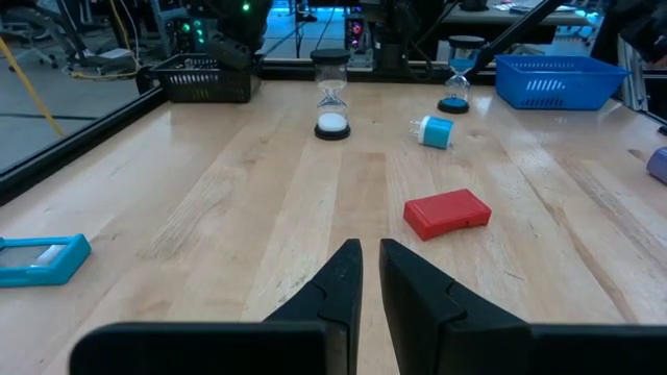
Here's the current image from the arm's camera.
Question: Would the sand timer @ 329,58 have to move rightward in the image to sit directly above or below the red block @ 443,213?
Answer: yes

Question: Which side edge, left or right, could the red block @ 443,213 reach with the shorter sideways trip?
Answer: right

